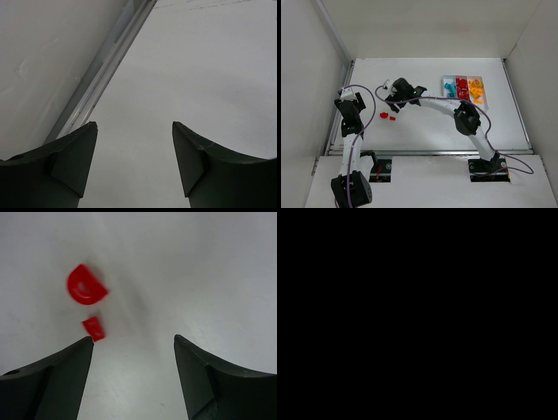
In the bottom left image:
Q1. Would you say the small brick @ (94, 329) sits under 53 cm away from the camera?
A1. Yes

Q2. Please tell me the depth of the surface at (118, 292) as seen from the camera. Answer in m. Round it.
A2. That's 0.23 m.

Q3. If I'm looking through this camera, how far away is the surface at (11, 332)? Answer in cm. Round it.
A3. Close to 24 cm.

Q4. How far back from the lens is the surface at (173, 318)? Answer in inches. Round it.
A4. The depth is 9 in.

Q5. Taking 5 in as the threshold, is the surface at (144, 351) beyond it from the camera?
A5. Yes

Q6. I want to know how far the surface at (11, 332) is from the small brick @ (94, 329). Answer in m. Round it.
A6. About 0.12 m, straight-line.

